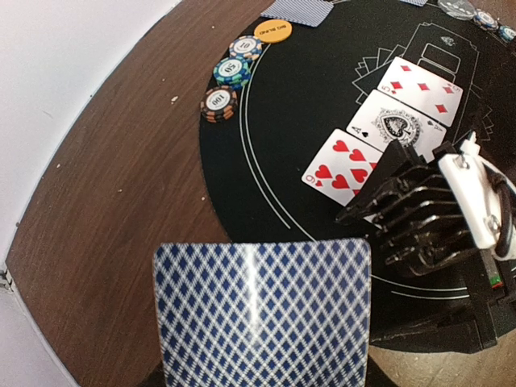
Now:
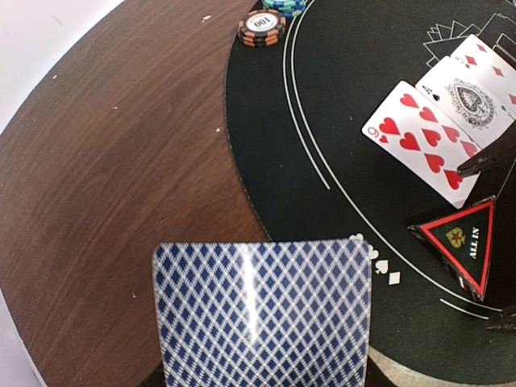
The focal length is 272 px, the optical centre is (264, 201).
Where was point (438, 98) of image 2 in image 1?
[366, 135]
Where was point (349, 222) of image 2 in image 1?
hidden
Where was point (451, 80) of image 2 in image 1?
[377, 113]
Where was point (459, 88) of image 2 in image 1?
[385, 119]
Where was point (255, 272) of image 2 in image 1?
moved
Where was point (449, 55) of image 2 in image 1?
[376, 87]
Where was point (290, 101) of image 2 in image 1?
[251, 166]
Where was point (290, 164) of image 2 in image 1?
[259, 215]
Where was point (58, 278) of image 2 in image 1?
[104, 331]
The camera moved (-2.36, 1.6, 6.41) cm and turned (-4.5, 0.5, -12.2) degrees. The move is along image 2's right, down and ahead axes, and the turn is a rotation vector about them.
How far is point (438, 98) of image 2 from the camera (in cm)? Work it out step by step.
In image 1: (366, 135)
Lens distortion: too large to triangulate
Depth ≈ 16.6 cm
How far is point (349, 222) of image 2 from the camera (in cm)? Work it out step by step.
In image 1: hidden, so can't triangulate
Depth ≈ 15.4 cm
